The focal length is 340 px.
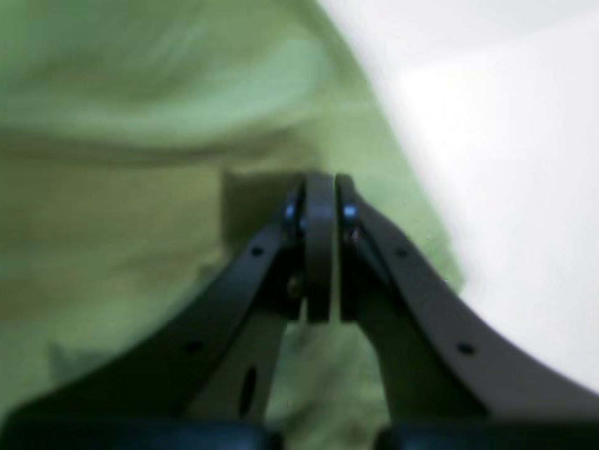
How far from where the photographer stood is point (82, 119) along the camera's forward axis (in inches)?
4.88

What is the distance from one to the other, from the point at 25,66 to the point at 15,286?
76 millimetres

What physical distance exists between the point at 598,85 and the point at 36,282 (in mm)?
258

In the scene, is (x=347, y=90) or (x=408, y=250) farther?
(x=347, y=90)

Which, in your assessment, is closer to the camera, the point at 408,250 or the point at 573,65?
the point at 408,250

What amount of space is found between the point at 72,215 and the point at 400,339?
12.1cm

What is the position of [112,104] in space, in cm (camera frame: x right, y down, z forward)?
(-6.5, -4.2, 12.5)

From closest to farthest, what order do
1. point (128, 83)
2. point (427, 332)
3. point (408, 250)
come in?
1. point (427, 332)
2. point (408, 250)
3. point (128, 83)

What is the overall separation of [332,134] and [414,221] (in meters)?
0.054

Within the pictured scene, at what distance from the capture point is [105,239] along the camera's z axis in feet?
0.435

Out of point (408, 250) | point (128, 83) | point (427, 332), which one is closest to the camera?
point (427, 332)

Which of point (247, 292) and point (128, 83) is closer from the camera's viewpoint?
point (247, 292)

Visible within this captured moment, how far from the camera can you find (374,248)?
0.085 metres

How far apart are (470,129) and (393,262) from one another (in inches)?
4.08

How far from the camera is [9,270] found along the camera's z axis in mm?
129

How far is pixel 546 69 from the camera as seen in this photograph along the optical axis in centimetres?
14.9

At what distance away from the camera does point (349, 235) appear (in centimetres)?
9.2

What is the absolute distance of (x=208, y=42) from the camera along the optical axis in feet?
0.415

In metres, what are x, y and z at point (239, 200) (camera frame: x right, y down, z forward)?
(-0.023, -0.010, 0.137)

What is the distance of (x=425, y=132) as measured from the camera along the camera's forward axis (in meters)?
0.145

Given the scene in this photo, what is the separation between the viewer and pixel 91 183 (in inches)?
5.07

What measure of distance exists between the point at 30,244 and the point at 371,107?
137mm

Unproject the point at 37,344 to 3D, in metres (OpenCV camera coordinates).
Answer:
(-0.097, 0.044, 0.135)
